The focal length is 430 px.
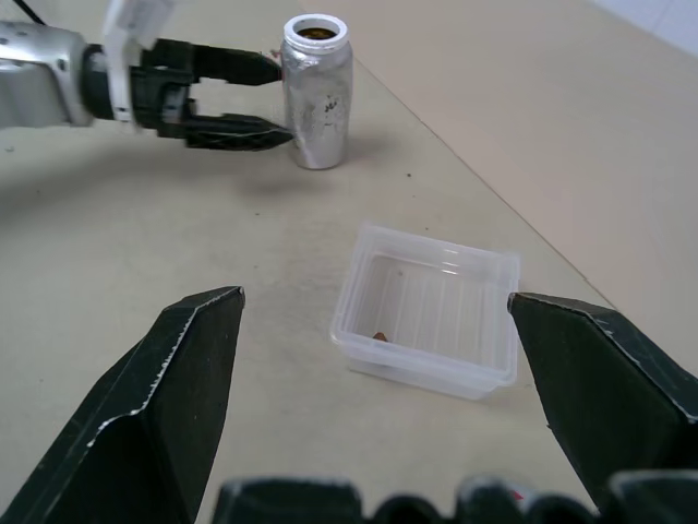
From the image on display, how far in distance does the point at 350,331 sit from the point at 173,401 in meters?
0.226

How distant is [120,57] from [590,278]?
0.364 metres

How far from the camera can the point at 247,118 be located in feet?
1.031

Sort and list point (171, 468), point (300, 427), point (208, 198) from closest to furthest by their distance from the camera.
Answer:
point (171, 468) → point (300, 427) → point (208, 198)

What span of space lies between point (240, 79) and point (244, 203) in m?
0.098

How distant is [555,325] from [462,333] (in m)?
0.213

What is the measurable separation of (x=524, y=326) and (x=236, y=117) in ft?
0.898

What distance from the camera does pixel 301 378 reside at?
27.1 cm

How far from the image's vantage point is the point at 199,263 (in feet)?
1.049

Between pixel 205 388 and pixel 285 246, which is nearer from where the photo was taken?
pixel 205 388

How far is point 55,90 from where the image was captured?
0.936 ft

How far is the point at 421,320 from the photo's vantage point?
11.66 inches

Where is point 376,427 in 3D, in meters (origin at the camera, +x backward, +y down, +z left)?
(-0.254, 0.097, -0.020)

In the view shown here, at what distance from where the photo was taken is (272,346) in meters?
0.283

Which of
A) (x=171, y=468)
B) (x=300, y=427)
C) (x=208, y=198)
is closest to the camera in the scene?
(x=171, y=468)

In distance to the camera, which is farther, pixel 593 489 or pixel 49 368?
pixel 49 368

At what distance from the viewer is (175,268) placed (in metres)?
0.316

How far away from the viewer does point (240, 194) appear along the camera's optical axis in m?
0.363

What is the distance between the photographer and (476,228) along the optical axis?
35.2 cm

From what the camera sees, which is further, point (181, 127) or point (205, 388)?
point (181, 127)

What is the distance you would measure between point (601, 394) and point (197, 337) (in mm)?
68

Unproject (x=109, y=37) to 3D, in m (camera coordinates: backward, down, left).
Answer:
(-0.262, -0.139, 0.144)

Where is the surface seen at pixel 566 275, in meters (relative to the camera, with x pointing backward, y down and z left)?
(-0.327, 0.010, -0.170)
